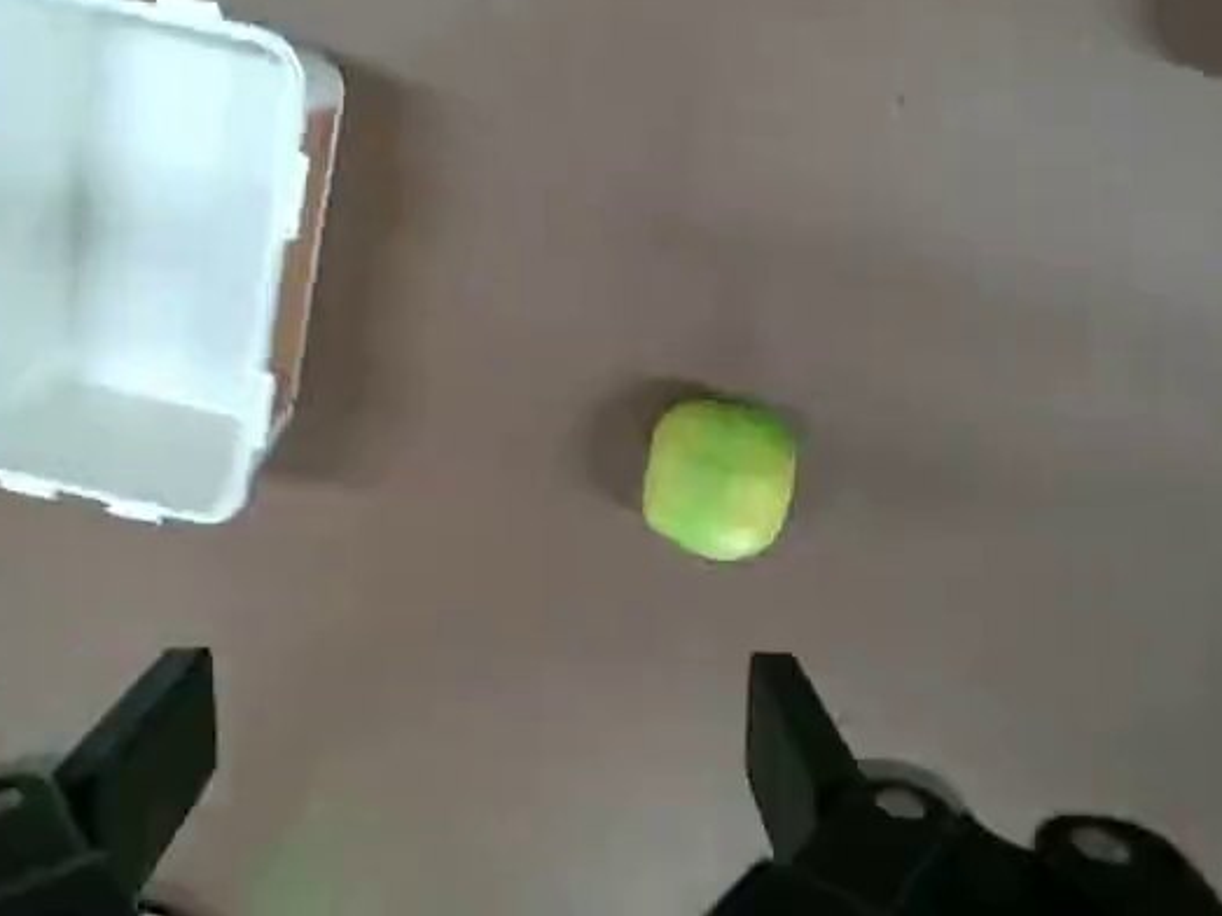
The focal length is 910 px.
1. What's the minimum gripper opening that fits around the green apple?
A: 75 mm
B: 49 mm
A
2. How much distance separates the camera from the green apple?
A: 440 mm
B: 251 mm
C: 81 mm
D: 143 mm
A
